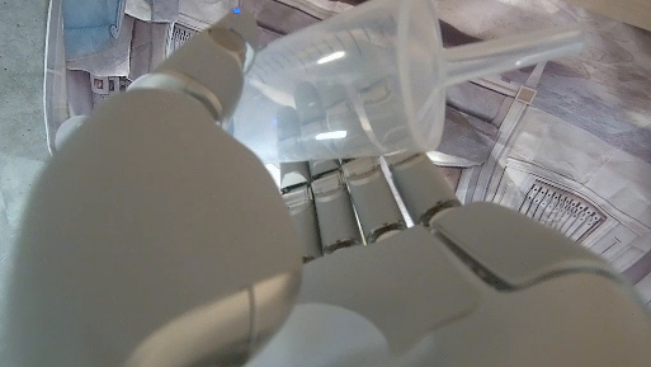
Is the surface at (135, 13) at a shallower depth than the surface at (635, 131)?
No

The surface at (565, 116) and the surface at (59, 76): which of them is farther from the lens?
The surface at (59, 76)

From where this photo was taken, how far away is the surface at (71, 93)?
80.2 centimetres

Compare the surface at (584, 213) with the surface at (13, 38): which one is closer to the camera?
The surface at (584, 213)

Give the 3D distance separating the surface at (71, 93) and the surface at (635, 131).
128.4 centimetres

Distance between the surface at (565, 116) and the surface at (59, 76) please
120.5 centimetres

